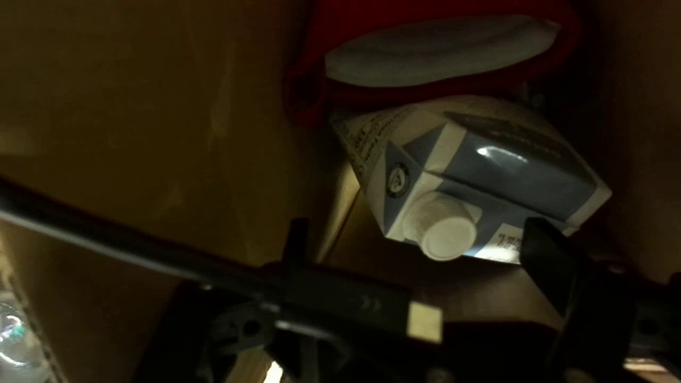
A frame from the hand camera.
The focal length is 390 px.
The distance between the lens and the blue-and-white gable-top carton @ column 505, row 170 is 17 centimeters.
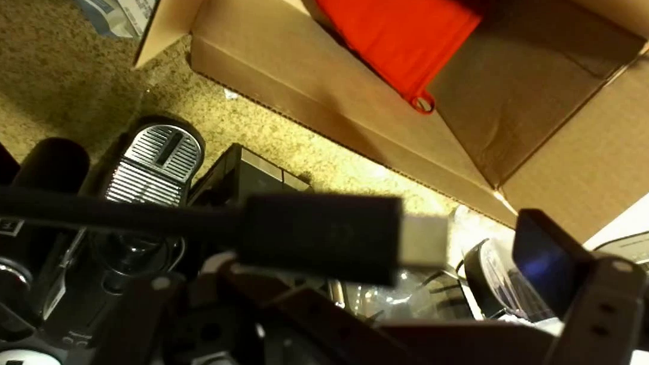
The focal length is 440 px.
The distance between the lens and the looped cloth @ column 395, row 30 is 46 centimeters.
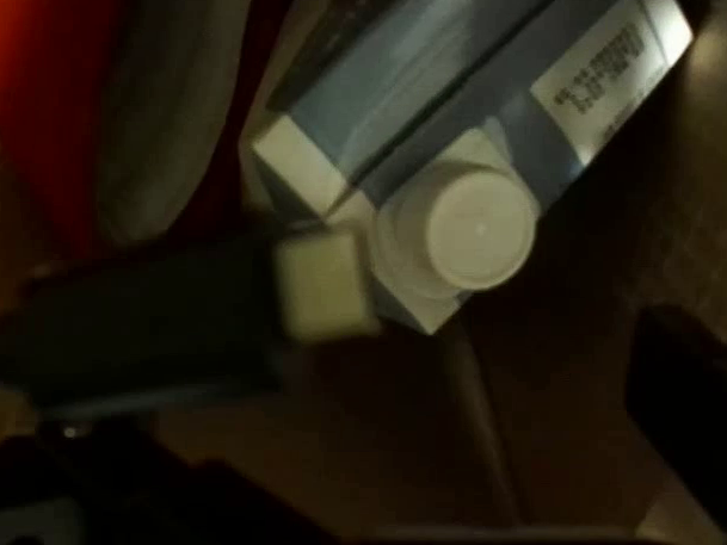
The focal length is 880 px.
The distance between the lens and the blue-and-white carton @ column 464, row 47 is 19 centimeters.
